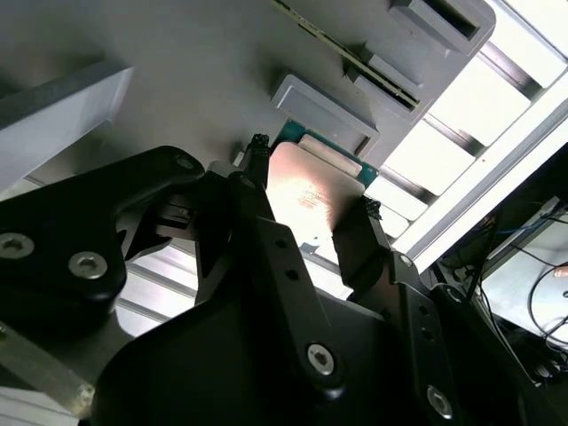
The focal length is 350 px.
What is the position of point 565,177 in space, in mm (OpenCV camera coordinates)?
(719, -87, 884)

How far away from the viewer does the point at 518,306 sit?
1.28 metres

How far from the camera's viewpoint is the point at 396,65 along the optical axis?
0.571 feet

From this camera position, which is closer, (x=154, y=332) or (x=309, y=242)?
(x=154, y=332)

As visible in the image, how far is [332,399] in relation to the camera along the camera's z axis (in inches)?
2.29

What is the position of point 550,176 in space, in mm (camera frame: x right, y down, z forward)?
(711, -93, 923)

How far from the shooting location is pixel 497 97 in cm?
19.0

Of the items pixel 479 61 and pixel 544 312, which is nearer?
pixel 479 61

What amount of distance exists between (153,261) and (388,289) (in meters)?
0.20

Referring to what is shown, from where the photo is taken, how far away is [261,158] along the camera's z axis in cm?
13.1

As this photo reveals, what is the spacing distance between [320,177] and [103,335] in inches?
3.92

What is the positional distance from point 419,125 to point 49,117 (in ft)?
0.58

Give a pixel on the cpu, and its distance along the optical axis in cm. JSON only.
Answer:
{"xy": [311, 192], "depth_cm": 14.6}

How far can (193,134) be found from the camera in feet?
0.64

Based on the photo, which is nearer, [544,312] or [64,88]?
[64,88]

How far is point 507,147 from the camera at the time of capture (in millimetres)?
205

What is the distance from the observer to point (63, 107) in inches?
5.19

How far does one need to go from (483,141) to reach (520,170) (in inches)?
1.34
